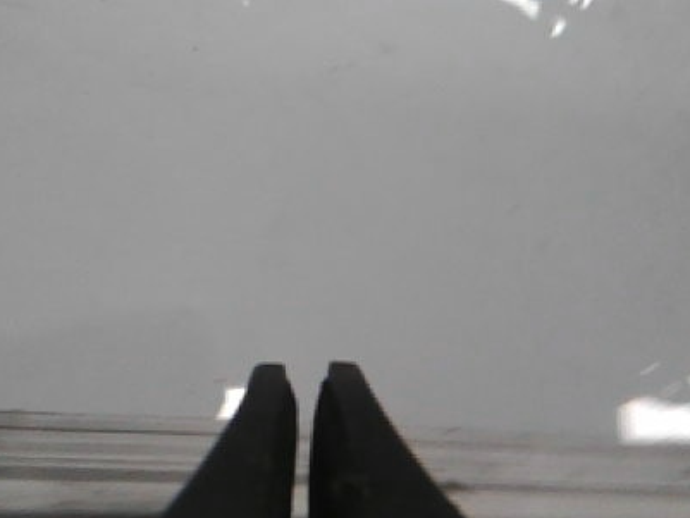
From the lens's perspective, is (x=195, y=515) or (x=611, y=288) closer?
(x=195, y=515)

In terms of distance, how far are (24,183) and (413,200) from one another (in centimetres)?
7.9

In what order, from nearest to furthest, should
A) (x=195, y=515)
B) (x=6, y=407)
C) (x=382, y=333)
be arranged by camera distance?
(x=195, y=515)
(x=6, y=407)
(x=382, y=333)

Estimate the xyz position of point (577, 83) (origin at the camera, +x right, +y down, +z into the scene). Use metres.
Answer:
(0.053, -0.040, 0.193)

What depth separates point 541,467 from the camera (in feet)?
0.612

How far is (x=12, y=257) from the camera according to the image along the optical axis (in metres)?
0.157

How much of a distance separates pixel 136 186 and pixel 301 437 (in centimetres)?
5.8

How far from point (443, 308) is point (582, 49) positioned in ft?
0.225

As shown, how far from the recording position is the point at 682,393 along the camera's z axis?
0.199 m

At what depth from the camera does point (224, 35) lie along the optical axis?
0.170 m

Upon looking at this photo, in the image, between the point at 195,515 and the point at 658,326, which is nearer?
the point at 195,515

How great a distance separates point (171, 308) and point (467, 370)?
64mm

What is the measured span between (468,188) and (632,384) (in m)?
0.057

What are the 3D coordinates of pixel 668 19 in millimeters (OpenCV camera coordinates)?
(76, -57, 201)

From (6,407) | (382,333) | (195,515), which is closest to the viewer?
(195,515)

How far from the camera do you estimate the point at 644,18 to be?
0.199m

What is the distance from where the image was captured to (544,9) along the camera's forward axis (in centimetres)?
19.1

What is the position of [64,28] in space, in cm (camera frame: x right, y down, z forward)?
(-5.5, -4.5, 16.1)

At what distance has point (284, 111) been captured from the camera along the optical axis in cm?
17.3

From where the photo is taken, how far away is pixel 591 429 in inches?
7.52

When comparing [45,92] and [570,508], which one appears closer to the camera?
[45,92]

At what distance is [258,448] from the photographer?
9.0 cm

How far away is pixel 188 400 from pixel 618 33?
12.7 cm
